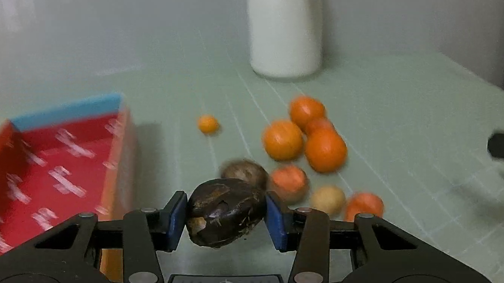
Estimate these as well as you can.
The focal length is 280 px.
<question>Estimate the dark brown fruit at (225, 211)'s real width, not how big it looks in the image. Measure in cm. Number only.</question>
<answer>3.6</answer>
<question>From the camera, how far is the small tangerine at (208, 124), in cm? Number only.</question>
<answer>32.5</answer>
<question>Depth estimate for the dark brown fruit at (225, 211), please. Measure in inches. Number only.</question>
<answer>4.8</answer>
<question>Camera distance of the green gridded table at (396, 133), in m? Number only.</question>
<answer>0.298</answer>
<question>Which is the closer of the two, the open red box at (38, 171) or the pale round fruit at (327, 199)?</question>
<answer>pale round fruit</answer>
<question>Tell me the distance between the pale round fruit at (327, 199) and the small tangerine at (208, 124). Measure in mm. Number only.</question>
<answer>171</answer>
